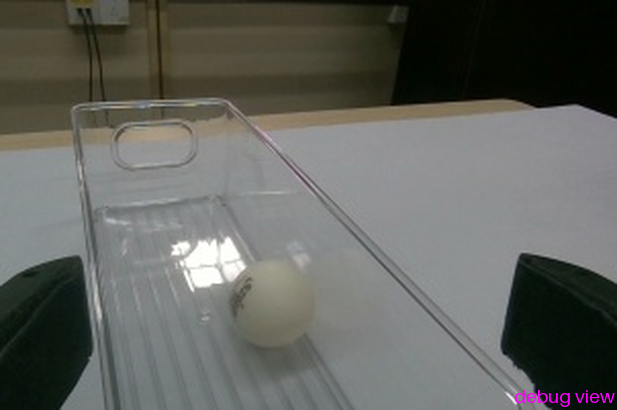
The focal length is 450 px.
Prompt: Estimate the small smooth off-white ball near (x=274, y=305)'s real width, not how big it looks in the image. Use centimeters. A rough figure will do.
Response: About 4 centimetres.

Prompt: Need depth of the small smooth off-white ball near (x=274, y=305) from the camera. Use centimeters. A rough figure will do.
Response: About 19 centimetres.

